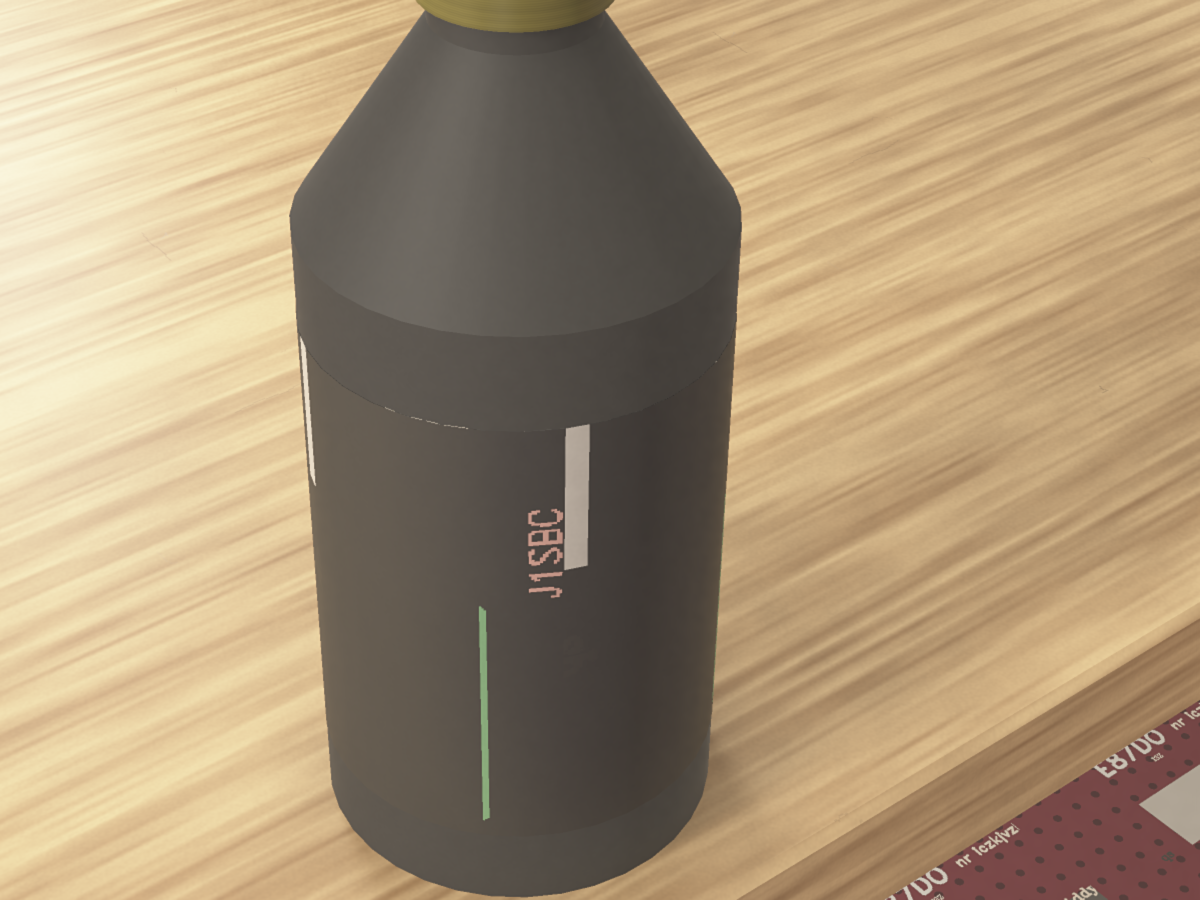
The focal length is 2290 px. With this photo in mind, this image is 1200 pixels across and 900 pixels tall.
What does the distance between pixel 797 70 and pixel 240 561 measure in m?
0.254

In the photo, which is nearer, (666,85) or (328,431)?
(328,431)

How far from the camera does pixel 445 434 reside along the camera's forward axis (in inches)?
13.19

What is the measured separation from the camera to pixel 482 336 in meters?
0.324

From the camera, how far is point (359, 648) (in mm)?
373

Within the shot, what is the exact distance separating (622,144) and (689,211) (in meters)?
0.015

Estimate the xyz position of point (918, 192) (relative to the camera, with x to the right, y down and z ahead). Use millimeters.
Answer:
(82, -66, 587)

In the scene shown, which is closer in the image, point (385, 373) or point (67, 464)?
point (385, 373)

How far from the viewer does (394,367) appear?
0.332m

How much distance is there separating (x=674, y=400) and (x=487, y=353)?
3.2 centimetres

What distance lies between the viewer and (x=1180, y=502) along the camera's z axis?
485 millimetres

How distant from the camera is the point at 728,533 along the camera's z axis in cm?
47.4

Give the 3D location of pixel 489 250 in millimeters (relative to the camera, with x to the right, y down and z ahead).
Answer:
(-16, -28, 323)

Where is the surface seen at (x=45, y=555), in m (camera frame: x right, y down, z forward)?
(-0.113, 0.021, 0.464)

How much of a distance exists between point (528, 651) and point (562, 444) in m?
0.040

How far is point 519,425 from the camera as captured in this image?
0.333 metres

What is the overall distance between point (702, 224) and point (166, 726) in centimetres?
15.5

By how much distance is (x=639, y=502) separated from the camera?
34.8cm

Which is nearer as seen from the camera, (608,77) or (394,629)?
(608,77)

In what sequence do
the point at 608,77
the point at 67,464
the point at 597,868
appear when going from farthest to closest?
1. the point at 67,464
2. the point at 597,868
3. the point at 608,77

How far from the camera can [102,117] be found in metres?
0.612

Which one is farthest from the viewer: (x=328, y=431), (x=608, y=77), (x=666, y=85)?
(x=666, y=85)

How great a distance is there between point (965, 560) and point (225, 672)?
15.1 cm
